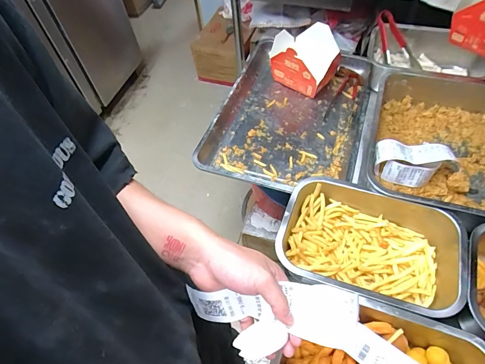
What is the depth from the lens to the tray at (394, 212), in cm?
60.3
